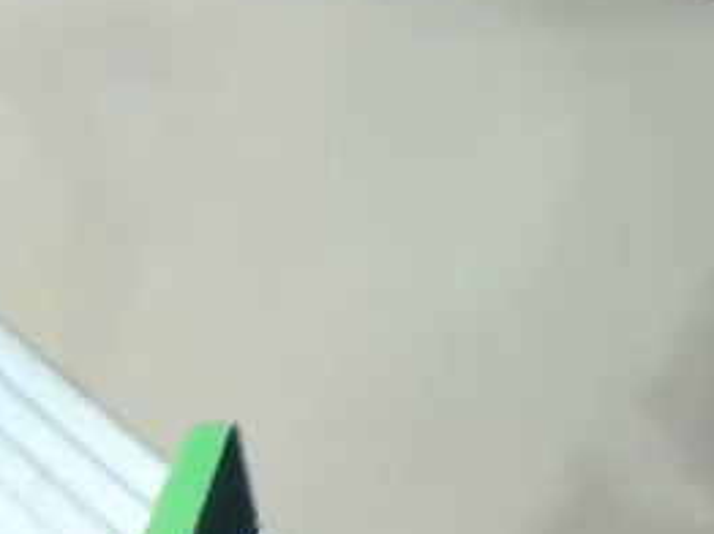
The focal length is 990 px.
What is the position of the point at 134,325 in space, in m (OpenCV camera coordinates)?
(-0.104, 0.028, 0.457)

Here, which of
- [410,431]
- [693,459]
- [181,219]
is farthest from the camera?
[181,219]

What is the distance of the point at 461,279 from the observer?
1.380ft

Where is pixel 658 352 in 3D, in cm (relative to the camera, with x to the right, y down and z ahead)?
(12.4, 3.7, 39.8)

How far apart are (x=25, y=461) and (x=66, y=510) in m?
0.04

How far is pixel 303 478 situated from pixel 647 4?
0.844 feet

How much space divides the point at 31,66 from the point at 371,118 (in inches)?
7.20

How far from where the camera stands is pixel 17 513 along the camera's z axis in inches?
24.32

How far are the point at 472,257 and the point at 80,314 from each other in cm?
18.9

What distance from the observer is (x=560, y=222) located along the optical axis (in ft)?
1.35

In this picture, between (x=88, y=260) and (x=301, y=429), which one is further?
(x=88, y=260)

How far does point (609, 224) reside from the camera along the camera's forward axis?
407mm

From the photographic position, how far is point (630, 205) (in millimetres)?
405

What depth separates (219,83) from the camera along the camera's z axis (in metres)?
0.46

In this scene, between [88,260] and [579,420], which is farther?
[88,260]

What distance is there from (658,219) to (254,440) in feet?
0.66

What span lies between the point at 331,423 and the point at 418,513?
0.05 m

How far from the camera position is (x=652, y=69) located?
0.41 m

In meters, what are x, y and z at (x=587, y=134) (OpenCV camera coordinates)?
(0.098, -0.056, 0.412)

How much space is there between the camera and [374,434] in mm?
425

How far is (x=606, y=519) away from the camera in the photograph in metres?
0.40

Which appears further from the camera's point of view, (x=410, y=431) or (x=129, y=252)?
(x=129, y=252)

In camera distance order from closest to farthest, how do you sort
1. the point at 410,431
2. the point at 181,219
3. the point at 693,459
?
1. the point at 693,459
2. the point at 410,431
3. the point at 181,219
